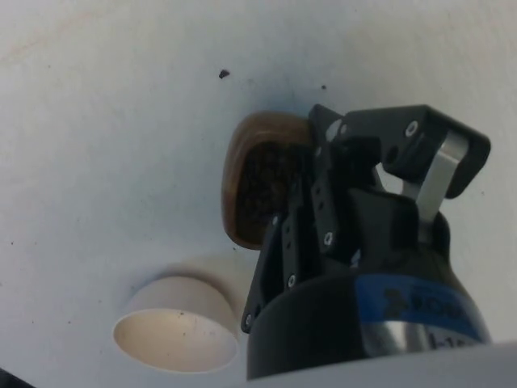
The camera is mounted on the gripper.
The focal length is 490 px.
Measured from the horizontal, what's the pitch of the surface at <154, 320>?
approximately 58 degrees

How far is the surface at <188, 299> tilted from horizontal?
approximately 70 degrees

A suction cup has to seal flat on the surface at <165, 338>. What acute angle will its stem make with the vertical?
approximately 70 degrees

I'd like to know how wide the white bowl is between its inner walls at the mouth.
approximately 114 mm

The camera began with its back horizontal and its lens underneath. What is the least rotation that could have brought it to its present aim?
approximately 45 degrees

